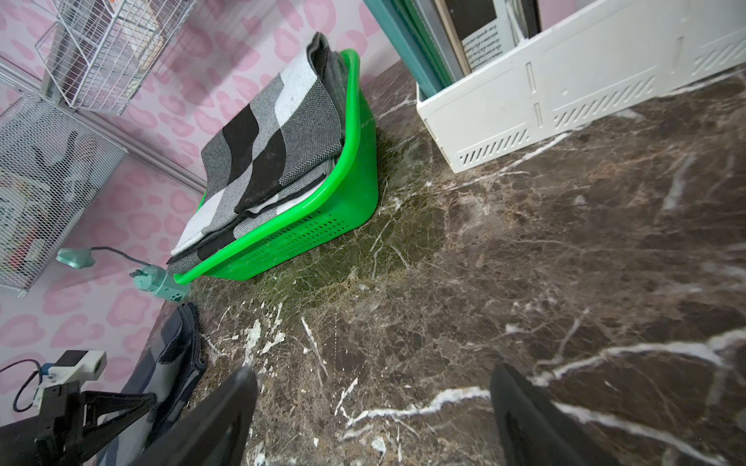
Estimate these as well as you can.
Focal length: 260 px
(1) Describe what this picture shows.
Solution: A tilted view of a dark marbled surface with a green basket of folded cloths, a white bin of books or folders, a small mint-green lamp, wire racks on a pink patterned wall, and part of another gripper at the lower left.
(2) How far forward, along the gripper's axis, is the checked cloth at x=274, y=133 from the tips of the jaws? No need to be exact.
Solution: 287 millimeters
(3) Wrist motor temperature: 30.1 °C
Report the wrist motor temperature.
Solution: 30.1 °C
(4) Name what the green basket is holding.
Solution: Folded cloths
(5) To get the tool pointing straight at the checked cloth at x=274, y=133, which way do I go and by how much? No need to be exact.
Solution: 124 millimeters to the left, 47 millimeters up
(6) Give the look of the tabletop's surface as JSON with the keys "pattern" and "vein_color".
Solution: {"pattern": "marbled", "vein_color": "white"}
